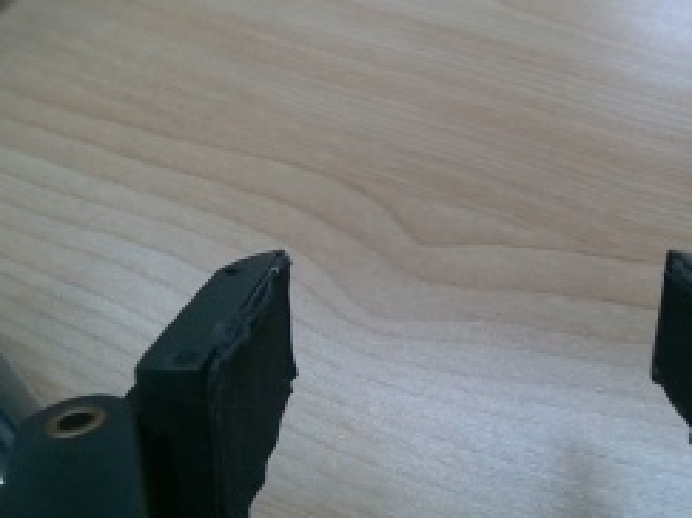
Input: Estimate how far from the lens pixel 263,106 is. Use centimetres. Reply in plain English.
Output: Around 21.0 centimetres.
Input: Order pixel 243,61 and pixel 536,177 by distance to the camera: which is closest? Reply in plain English.
Output: Pixel 536,177 is closer to the camera.
Input: Quick one: depth of pixel 12,169 in centimetres? Reply in plain English.
Output: 21.4 centimetres from the camera.
Input: Find the distance between pixel 95,291 and the camera. Use centimetres. Reply in plain English.
Output: Around 18.3 centimetres.
Input: Estimate the camera's range to pixel 334,485. Use centimetres. Reply in plain English.
Output: It's 14.4 centimetres away.
Input: Can you tell how far pixel 462,38 is from the camera in centimetres? Reply in plain English.
Output: Somewhere near 21.2 centimetres.
Input: What is the true 3D distance from pixel 95,291 to pixel 243,61 in centimetres? Reply in plain English.
Output: The distance is about 9.5 centimetres.
